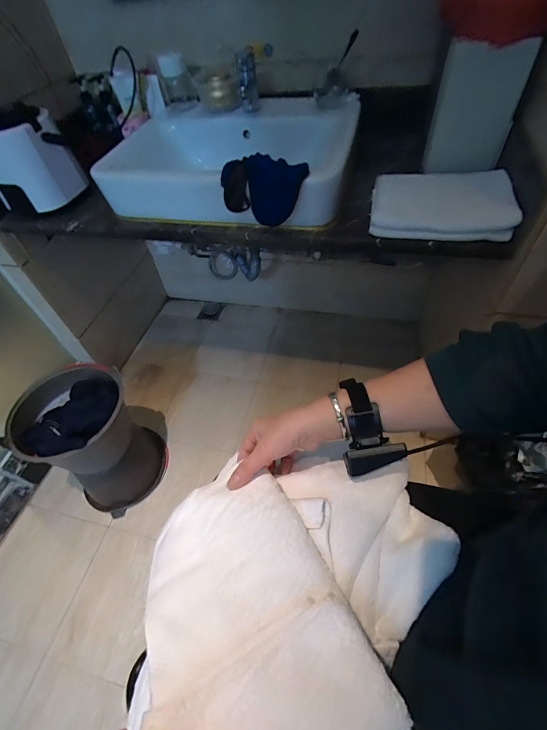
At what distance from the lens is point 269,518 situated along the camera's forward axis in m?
0.371

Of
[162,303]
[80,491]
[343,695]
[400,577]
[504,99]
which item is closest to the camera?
[343,695]

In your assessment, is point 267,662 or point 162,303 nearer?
point 267,662

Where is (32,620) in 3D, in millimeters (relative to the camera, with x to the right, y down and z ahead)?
(-630, 668, 881)

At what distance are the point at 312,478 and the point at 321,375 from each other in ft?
2.794

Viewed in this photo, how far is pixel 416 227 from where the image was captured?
2.055 feet

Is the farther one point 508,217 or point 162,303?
point 162,303

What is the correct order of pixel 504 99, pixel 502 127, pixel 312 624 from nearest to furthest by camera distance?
1. pixel 312 624
2. pixel 504 99
3. pixel 502 127

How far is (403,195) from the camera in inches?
25.74

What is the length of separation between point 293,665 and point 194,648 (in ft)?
0.314

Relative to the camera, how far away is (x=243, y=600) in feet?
1.083

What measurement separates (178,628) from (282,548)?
121 mm

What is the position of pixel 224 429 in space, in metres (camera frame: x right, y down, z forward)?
(-0.172, 0.224, 1.170)

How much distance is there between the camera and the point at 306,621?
296 mm

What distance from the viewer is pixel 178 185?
0.670 metres

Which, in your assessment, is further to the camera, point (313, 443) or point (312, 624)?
point (313, 443)

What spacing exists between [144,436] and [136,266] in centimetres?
74.9

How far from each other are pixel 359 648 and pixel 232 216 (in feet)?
2.264

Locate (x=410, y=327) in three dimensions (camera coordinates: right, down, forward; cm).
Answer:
(57.7, -15.6, 141.8)

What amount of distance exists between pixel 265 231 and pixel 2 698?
1.226 metres

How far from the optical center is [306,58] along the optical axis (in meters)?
0.767

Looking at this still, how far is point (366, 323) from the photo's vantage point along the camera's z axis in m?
1.456

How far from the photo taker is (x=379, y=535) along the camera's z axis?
1.192 ft
